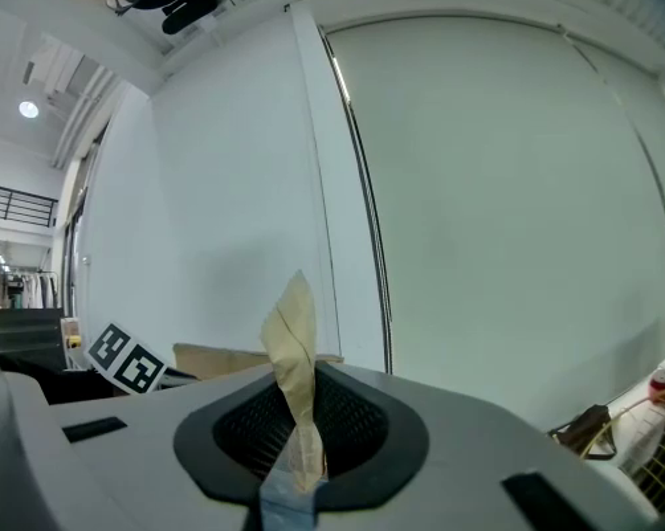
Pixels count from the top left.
What distance is the surface at x=225, y=297 from the camera at? Report lengths in cm. No need to be exact.
55 centimeters

How much distance separates the camera from the surface at x=174, y=92? Report lengths in cm. No need to be exact.
76 centimeters

How far away does the tan paper-wrapped toothbrush at x=290, y=330 sit from the point where this was shot? Report lengths in cm. No need to be exact.
10 centimeters

What's the camera depth reading for the surface at x=318, y=82? Report lengths in cm. No need to be exact.
51 centimeters

Estimate depth: the surface at x=445, y=212. Report lengths in cm. No need to be exact.
58 centimeters

